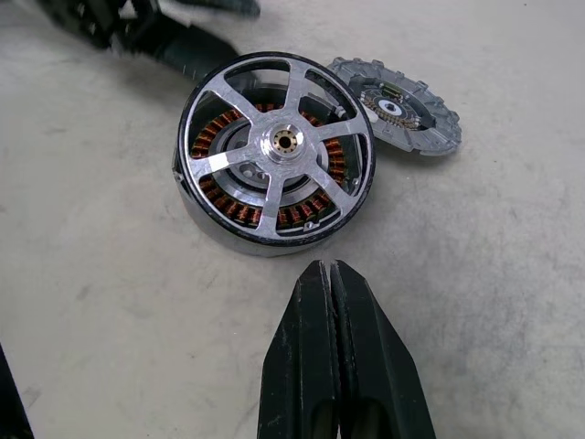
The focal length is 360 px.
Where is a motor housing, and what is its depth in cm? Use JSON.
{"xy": [239, 234], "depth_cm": 15.4}
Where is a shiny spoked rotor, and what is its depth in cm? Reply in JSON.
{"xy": [279, 145], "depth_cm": 17.1}
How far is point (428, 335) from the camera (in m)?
0.163
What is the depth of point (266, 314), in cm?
16.1
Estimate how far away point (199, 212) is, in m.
0.160
